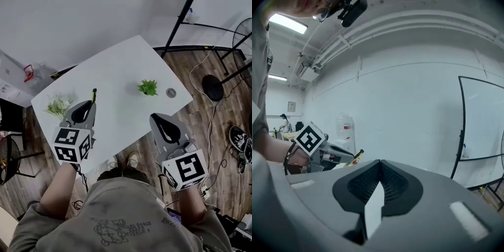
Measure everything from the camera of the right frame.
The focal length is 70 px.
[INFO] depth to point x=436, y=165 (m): 0.80
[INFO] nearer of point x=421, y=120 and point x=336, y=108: point x=421, y=120
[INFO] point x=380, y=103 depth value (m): 1.16
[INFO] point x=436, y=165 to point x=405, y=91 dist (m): 1.15
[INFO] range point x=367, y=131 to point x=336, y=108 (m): 1.07
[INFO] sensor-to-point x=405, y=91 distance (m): 0.98
